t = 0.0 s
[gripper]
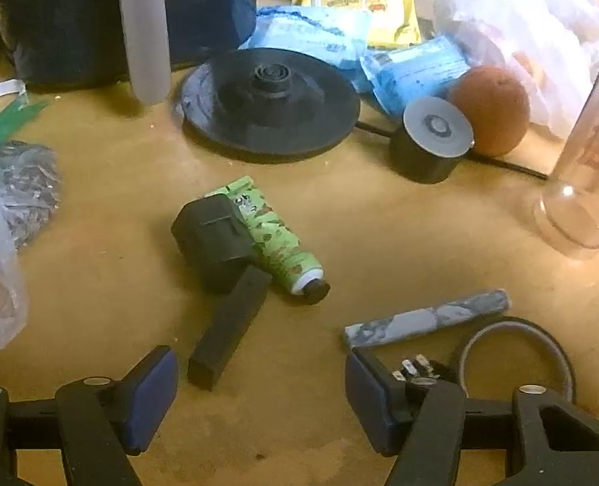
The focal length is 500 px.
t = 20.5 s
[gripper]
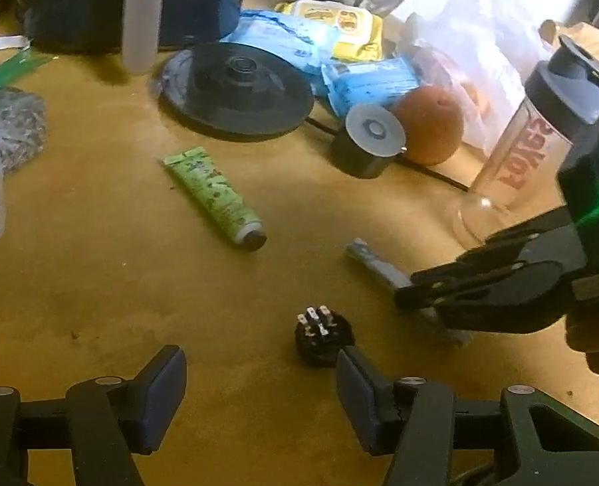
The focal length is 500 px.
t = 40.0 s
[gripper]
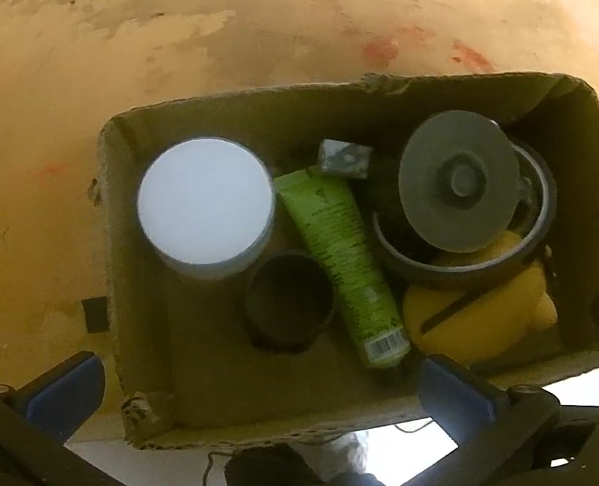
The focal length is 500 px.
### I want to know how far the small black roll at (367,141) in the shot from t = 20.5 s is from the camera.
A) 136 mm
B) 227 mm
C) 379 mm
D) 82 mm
C

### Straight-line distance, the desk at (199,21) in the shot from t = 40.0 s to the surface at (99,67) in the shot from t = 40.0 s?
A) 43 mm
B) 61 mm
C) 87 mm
B

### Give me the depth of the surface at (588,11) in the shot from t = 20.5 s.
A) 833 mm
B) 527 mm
A

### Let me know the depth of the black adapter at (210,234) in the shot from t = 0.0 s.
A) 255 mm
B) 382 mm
A

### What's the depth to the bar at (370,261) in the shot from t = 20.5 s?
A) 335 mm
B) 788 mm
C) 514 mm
A

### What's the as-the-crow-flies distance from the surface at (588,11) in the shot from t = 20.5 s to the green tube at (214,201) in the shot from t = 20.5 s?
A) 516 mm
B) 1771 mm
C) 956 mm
C

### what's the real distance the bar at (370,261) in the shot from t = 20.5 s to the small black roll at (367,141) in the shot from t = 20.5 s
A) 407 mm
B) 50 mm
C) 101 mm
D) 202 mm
C

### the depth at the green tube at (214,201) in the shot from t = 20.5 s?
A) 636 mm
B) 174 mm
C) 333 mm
C

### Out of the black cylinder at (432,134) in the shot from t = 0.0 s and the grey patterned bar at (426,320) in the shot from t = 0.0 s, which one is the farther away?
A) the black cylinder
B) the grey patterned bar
A

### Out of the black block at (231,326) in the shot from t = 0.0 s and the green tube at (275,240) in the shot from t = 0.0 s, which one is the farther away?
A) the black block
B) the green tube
B

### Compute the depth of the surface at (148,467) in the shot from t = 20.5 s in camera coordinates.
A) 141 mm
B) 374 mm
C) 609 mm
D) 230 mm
D

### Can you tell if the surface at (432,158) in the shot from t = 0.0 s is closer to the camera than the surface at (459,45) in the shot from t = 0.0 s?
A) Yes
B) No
A

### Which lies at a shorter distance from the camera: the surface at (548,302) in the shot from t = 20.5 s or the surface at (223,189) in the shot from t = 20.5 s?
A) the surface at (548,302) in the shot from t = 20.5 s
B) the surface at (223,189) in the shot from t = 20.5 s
A

